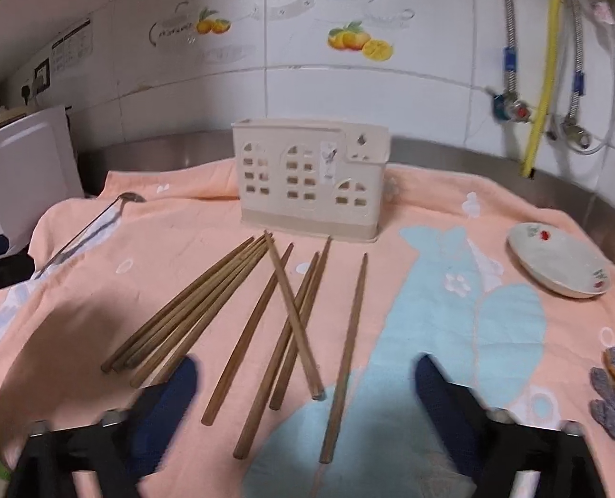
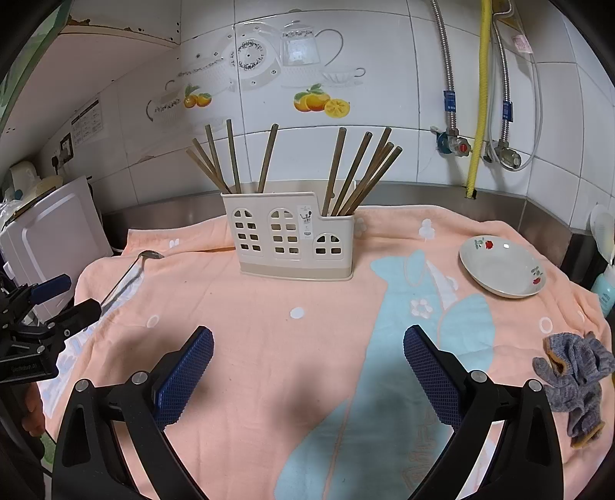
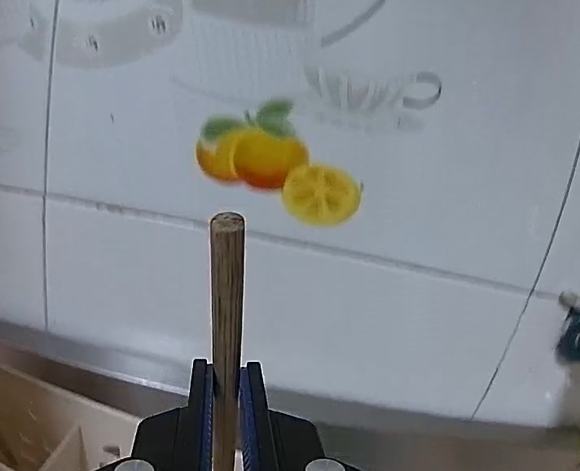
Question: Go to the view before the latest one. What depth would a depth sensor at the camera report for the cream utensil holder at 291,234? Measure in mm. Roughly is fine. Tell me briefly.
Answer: About 332 mm.

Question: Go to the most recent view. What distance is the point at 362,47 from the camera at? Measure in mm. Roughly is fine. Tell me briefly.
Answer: 261 mm or so.

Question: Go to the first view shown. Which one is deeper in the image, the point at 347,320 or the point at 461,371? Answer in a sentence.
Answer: My answer is the point at 347,320.

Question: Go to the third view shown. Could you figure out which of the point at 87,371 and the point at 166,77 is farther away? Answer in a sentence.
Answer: My answer is the point at 87,371.

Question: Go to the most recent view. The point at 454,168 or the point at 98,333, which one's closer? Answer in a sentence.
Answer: It's the point at 454,168.

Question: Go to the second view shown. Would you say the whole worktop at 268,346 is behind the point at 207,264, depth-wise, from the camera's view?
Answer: No.

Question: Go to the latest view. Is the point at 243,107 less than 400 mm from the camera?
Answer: Yes.

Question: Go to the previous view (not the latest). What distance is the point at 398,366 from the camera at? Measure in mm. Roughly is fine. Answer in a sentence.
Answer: I'd estimate 229 mm.

